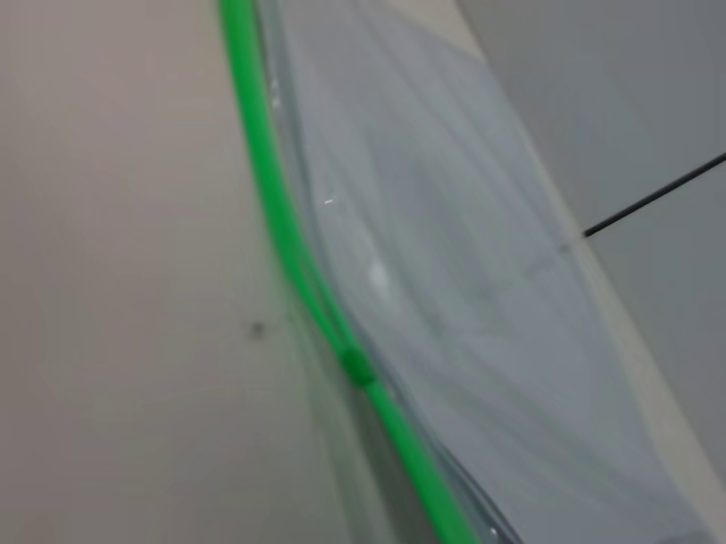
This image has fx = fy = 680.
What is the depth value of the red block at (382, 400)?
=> Not in frame.
Give a pixel on the slider, and its distance along the optical axis in m.
=> (357, 365), 0.230 m
Tell me how far into the scene the point at (585, 158) sits, measured from the camera.
=> 0.461 m.
